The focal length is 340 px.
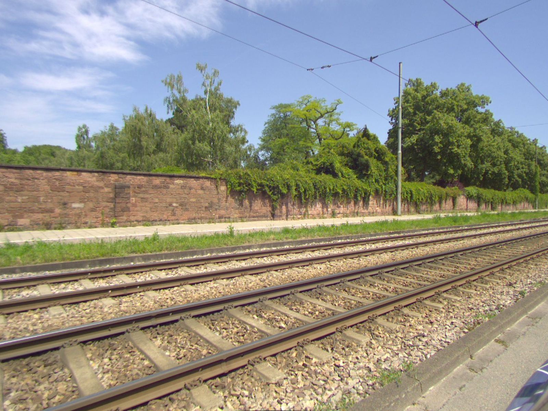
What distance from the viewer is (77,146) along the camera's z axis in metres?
78.1

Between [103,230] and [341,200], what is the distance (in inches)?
571

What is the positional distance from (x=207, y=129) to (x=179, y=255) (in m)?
25.5

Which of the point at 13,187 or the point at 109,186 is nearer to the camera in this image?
the point at 13,187

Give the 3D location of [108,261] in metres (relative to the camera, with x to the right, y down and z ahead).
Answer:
(-3.58, 1.16, 7.39)

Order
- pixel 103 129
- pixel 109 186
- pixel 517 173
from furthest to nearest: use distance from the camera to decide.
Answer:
1. pixel 517 173
2. pixel 103 129
3. pixel 109 186

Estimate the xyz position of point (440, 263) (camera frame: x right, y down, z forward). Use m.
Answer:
(4.10, 1.38, 8.34)

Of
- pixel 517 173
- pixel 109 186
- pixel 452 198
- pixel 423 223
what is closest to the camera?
pixel 109 186

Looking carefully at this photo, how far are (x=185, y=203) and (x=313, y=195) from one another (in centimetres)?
816

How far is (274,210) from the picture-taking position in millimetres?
18021

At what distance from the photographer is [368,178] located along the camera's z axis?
23.8 metres

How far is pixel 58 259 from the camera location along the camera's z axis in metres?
6.95

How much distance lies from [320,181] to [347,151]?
5.73m

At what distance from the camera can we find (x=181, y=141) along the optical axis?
31.4 metres

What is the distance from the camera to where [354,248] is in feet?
35.8

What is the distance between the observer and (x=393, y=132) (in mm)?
49548

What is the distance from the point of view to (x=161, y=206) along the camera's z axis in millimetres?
14161

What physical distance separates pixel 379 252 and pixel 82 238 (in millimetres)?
8624

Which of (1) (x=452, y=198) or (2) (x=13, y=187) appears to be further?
(1) (x=452, y=198)

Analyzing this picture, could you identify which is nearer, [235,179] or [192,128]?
[235,179]

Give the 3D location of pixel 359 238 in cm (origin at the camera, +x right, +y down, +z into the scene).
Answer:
(327, 122, 1303)

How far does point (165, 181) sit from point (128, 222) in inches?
88.0

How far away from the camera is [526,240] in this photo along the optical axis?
45.1ft
